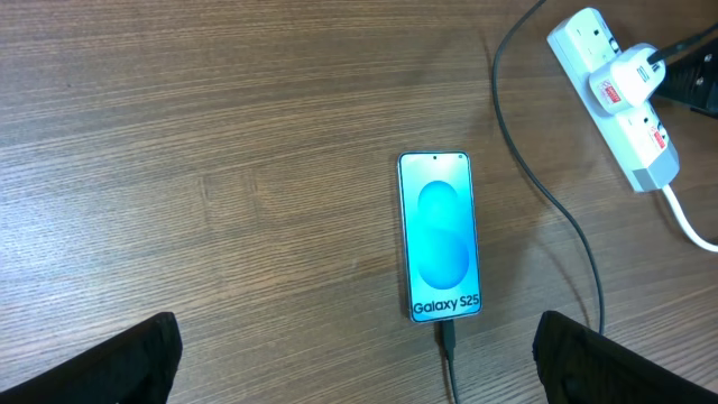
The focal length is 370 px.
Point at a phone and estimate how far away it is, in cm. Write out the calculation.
Pixel: (434, 172)
Edges: (433, 151), (446, 318)
Span in the image = sqrt((446 - 433)**2 + (318 - 151)**2) = 168 px
Physical span ~ 14.6 cm
Depth = focal length * physical span / span in the image = 370 * 14.6 / 168 = 32.2 cm
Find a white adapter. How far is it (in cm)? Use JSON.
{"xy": [581, 40], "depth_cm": 36.5}
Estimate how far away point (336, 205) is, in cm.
30.3
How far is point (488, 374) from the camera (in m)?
0.330
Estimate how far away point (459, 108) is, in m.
0.346
